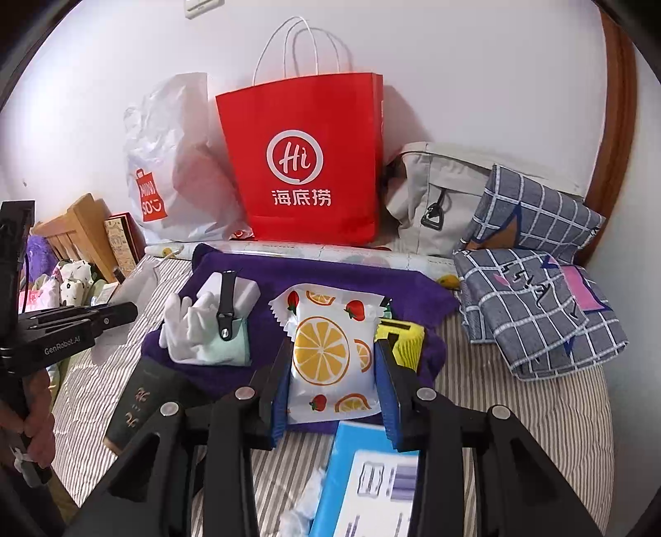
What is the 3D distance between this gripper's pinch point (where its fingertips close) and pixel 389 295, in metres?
0.211

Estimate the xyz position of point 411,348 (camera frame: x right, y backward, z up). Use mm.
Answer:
(71, -225, -63)

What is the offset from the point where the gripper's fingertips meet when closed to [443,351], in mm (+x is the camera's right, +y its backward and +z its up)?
(105, -101, -34)

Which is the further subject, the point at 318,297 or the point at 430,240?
the point at 430,240

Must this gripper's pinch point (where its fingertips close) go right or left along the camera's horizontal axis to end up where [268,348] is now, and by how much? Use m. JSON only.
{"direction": "left", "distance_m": 0.083}

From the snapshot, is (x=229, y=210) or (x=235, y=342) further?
(x=229, y=210)

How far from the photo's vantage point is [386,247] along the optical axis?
16.68 inches

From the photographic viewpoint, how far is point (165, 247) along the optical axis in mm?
420

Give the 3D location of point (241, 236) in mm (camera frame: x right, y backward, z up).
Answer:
(-179, -457, 84)

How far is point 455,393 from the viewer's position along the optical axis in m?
0.241

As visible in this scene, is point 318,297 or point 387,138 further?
point 387,138

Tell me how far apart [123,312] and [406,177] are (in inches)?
15.54

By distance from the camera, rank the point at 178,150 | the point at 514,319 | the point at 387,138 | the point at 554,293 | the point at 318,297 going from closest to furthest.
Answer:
the point at 318,297
the point at 514,319
the point at 554,293
the point at 178,150
the point at 387,138

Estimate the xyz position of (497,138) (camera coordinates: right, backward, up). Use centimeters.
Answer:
(28.6, -33.0, 25.3)

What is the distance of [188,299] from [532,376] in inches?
17.79

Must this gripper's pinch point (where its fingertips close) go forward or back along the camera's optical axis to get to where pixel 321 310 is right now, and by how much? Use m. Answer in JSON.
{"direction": "back", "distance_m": 0.018}

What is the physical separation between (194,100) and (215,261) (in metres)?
0.277

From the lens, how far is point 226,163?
41.3 centimetres

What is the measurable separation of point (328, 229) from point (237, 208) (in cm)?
18.7

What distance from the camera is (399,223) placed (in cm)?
44.5

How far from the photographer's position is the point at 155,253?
43.7cm

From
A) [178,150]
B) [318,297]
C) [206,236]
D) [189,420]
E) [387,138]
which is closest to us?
[189,420]

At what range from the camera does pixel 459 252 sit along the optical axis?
31.4cm

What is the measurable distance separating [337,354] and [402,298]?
23.1 centimetres

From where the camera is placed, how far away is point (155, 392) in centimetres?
19.0

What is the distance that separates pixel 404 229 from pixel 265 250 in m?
0.225

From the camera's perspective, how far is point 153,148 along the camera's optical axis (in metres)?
0.296
